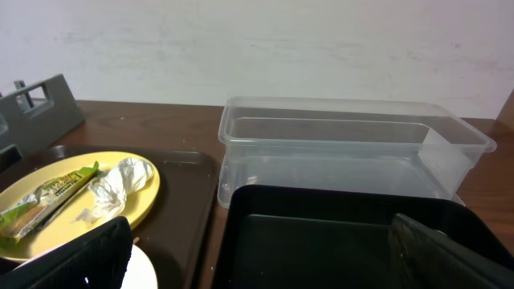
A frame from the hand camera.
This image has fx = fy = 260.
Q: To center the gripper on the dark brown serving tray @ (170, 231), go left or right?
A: Left
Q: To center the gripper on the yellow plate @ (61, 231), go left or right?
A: Left
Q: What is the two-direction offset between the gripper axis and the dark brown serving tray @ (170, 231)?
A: 9.7 centimetres left; 14.4 centimetres down
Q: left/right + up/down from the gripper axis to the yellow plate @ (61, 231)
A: 21.7 centimetres left; 13.8 centimetres down
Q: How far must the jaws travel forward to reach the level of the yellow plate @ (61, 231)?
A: About 14.8 centimetres
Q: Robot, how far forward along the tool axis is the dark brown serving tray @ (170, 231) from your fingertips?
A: About 15.6 centimetres
